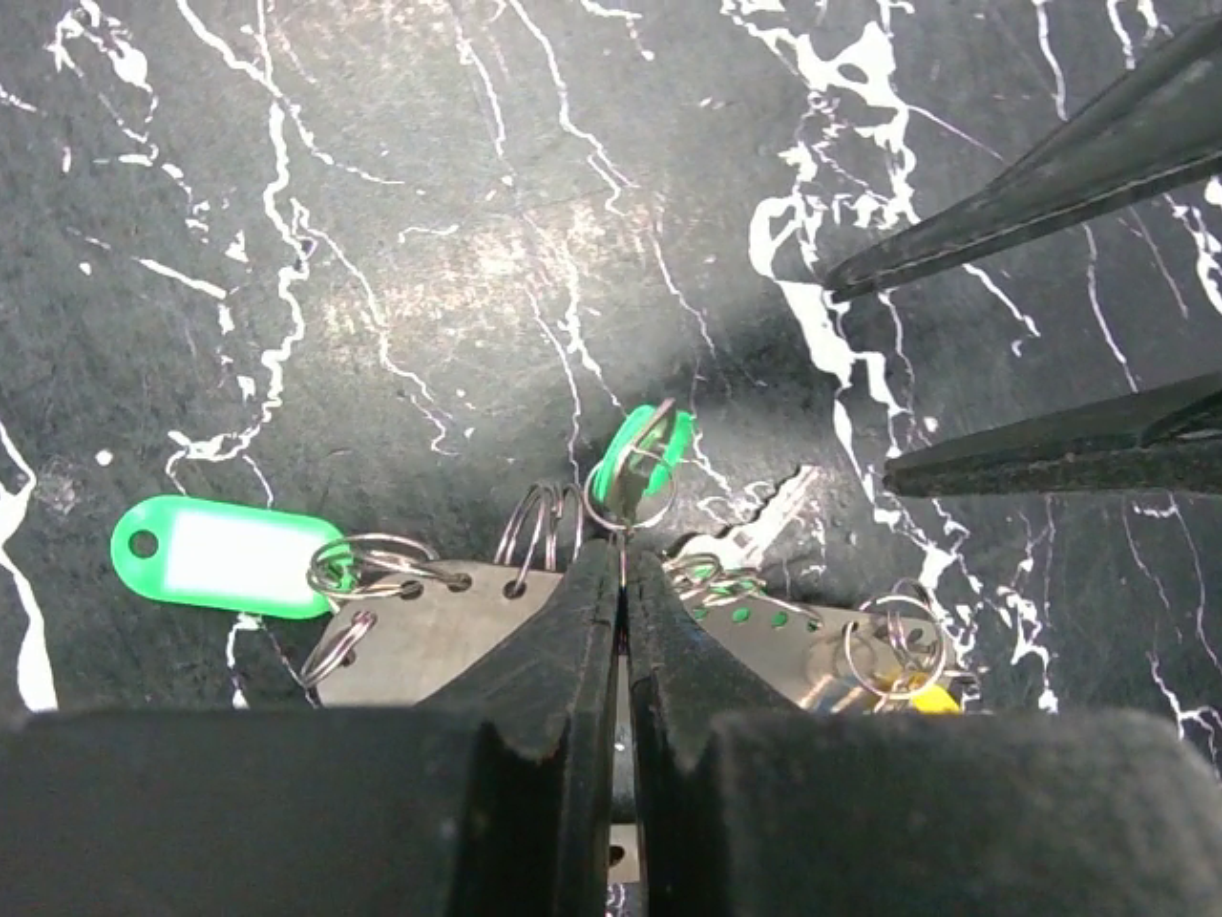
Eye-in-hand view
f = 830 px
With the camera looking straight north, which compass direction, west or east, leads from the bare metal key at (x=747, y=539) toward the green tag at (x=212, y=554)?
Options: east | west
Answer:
west
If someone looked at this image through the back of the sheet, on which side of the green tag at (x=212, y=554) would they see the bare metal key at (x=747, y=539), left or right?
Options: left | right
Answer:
left
